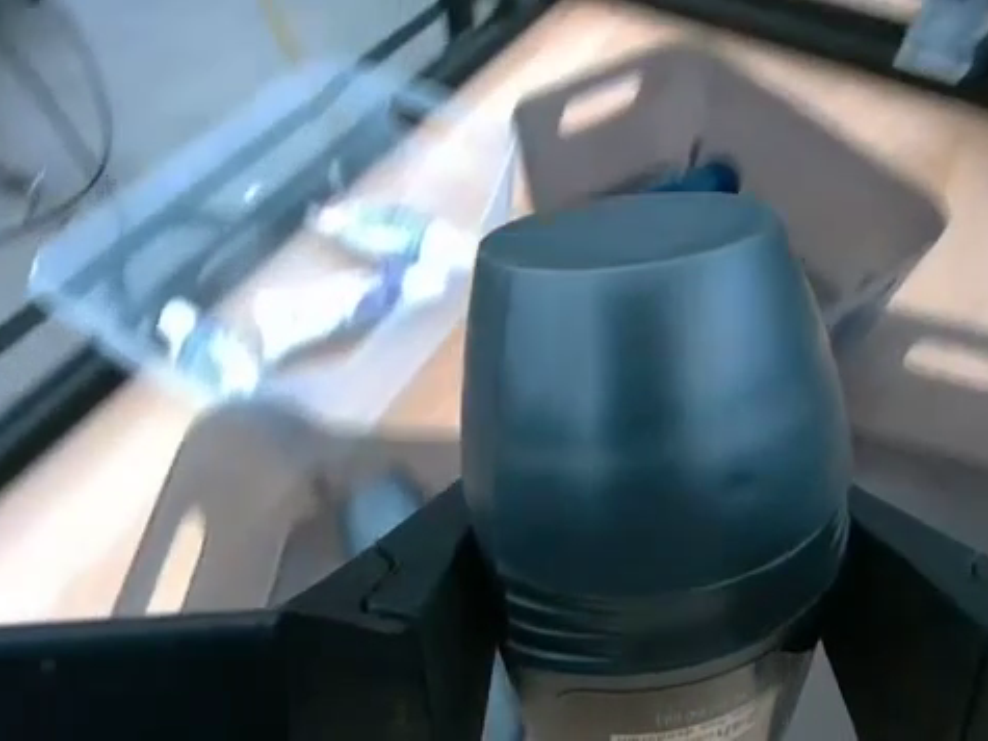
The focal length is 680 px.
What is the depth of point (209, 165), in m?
0.334
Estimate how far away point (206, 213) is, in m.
0.344
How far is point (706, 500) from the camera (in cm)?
7.1
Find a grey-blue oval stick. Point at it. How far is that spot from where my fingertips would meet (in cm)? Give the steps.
Where the fingertips would meet: pixel (656, 491), depth ≈ 11.0 cm
Grey-blue oval stick: pixel (652, 411), depth ≈ 6.9 cm
Ahead = object depth - fingertip depth = 6.9 - 11.0 = -4.1 cm
Right of the fingertips ≈ -0.4 cm
Down from the fingertips ≈ -1.5 cm
Distance = sqrt(ahead^2 + right^2 + down^2) = sqrt((-4.1)^2 + (-0.4)^2 + (-1.5)^2) = 4.4 cm
